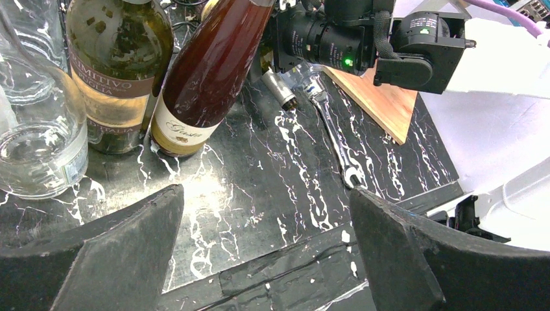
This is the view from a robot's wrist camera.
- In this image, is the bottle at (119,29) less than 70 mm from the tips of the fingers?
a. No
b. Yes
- a.
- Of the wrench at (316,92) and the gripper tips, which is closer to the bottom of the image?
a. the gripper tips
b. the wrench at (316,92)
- a.
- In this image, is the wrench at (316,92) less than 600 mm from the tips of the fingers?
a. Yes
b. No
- a.
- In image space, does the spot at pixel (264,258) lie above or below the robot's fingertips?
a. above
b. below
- b.
